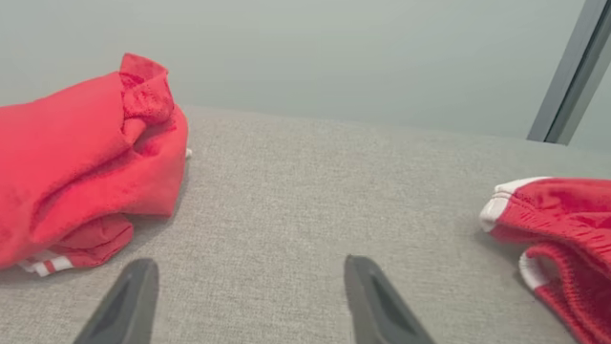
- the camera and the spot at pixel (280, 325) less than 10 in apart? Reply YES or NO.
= YES.
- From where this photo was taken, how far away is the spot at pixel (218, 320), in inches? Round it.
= 8
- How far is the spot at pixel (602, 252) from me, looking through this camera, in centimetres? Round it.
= 22
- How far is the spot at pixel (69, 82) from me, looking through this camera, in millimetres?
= 698
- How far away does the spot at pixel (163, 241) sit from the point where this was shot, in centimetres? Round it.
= 25
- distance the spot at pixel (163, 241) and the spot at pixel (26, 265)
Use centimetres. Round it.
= 7
